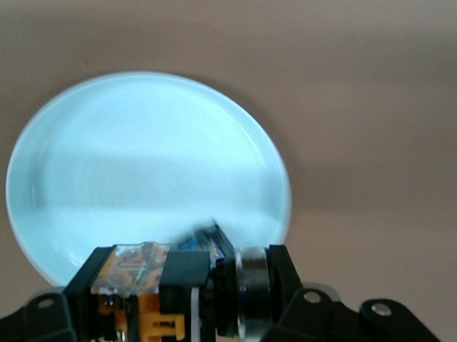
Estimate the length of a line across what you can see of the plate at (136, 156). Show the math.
Real size ~ 17.4 cm
Edge pixels: (6, 195), (273, 144)
Apparent size = sqrt((273 - 6)**2 + (195 - 144)**2) = 272 px
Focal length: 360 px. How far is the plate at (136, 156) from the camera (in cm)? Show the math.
Distance from the camera = focal length * real size / apparent size = 360 * 17.4 / 272 = 23.0 cm
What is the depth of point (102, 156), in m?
0.236
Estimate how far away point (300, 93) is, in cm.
23.2
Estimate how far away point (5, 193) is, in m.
0.247
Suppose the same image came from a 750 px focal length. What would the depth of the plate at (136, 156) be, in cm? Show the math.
Distance from the camera = focal length * real size / apparent size = 750 * 17.4 / 272 = 48.0 cm
